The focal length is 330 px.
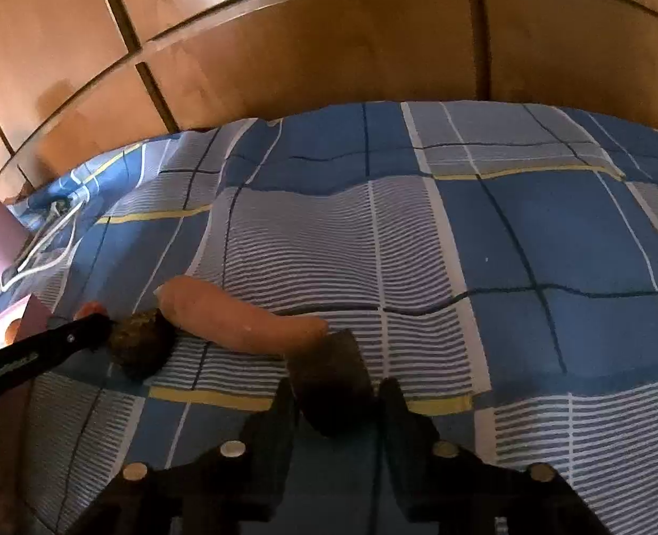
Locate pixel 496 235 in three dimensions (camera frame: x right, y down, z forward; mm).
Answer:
(87, -18, 155)

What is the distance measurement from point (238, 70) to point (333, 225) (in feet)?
0.85

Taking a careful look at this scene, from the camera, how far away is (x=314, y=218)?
20.7 centimetres

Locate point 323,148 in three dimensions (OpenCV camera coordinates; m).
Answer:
(-0.005, -0.103, 0.270)

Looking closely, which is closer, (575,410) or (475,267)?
(575,410)

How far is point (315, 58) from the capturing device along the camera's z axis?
1.002 feet

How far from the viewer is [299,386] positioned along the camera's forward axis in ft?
0.33

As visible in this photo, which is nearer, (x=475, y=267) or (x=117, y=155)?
(x=475, y=267)

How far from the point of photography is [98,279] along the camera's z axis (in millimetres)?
236

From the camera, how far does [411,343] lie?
13.4 cm

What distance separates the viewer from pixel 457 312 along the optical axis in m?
0.13

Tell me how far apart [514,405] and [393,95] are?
1.108 feet

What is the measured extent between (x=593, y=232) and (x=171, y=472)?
0.733 ft

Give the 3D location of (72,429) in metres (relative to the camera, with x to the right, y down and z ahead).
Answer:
(-0.163, 0.096, 0.139)

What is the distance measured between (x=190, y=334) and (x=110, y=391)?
0.07m

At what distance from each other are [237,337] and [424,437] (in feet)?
0.32

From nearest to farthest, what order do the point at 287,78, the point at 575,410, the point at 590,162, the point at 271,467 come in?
the point at 271,467
the point at 575,410
the point at 590,162
the point at 287,78

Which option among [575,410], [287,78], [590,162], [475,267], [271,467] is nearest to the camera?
[271,467]

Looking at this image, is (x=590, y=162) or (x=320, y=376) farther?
(x=590, y=162)

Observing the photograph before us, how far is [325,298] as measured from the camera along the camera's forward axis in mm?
162

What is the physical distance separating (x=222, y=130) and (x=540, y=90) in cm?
36.7

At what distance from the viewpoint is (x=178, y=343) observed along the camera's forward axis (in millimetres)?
169

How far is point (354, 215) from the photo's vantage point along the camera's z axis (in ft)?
0.66
